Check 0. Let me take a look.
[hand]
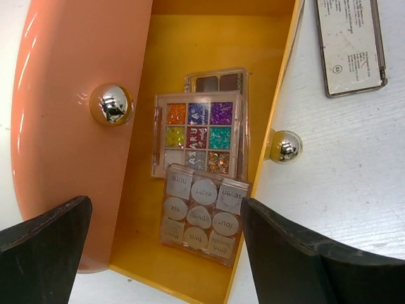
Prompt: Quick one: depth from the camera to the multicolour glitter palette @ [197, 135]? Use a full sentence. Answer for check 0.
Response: The estimated depth of the multicolour glitter palette @ [197, 135] from the camera is 22.3 centimeters.

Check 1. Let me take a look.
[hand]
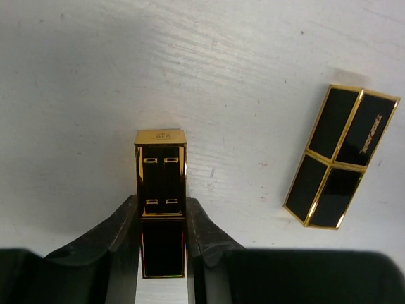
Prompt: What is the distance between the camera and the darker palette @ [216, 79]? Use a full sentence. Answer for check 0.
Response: The distance from the camera to the darker palette @ [216, 79] is 22.4 centimeters.

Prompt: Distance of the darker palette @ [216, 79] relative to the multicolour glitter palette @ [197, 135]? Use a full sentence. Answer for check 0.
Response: From the multicolour glitter palette @ [197, 135] to the darker palette @ [216, 79] it is 4.8 centimeters.

